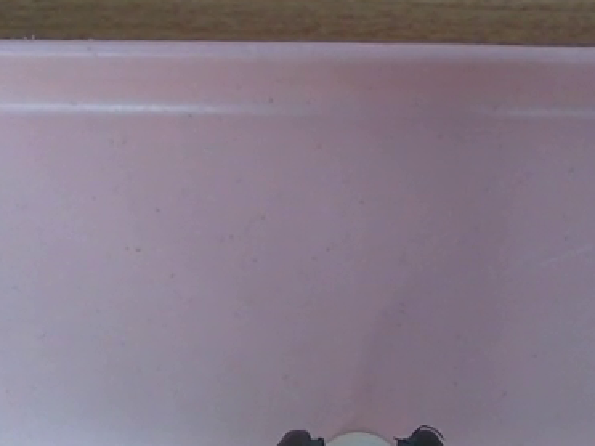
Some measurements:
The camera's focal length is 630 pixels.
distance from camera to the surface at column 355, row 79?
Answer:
103 millimeters
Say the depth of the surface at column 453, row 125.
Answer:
107 millimeters
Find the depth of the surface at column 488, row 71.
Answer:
98 millimeters
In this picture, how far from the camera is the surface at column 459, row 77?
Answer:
100 millimeters
